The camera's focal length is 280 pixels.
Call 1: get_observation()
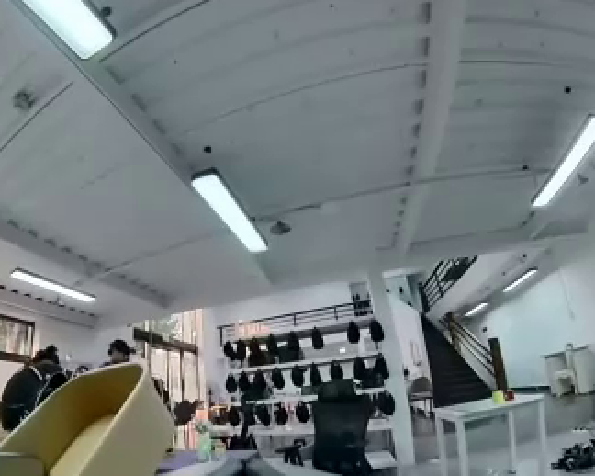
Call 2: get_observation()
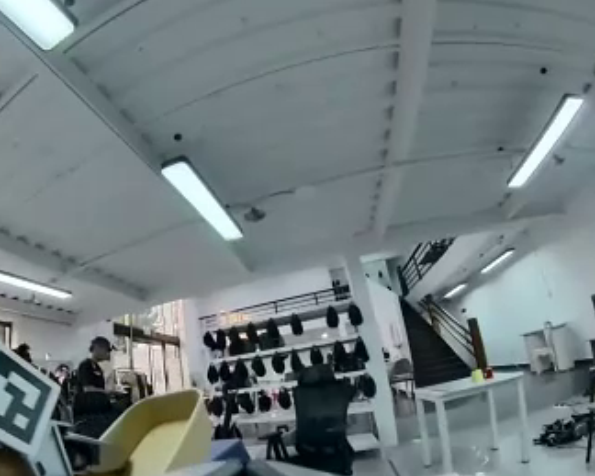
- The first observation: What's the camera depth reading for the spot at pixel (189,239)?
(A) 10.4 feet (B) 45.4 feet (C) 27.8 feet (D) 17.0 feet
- A
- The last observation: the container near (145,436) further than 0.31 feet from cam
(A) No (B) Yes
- B
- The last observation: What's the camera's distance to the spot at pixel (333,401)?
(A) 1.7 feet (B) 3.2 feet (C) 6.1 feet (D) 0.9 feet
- C
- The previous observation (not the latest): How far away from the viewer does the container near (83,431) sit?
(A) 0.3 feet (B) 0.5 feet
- B
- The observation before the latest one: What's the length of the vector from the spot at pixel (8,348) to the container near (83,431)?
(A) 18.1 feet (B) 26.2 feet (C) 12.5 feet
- A
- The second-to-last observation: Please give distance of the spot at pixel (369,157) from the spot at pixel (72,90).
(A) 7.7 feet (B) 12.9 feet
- A
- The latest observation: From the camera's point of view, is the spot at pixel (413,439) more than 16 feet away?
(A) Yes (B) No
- B
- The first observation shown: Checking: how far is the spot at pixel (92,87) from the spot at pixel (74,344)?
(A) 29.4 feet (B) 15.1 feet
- B
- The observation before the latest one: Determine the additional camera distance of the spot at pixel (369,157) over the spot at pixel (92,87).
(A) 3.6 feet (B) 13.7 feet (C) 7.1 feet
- A
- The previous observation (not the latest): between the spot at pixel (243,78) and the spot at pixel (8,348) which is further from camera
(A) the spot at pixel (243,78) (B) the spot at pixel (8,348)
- B
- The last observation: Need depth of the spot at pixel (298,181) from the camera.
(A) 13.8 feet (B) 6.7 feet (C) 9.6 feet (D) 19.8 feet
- C
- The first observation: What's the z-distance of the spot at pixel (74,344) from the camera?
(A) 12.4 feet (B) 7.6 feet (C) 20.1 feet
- A
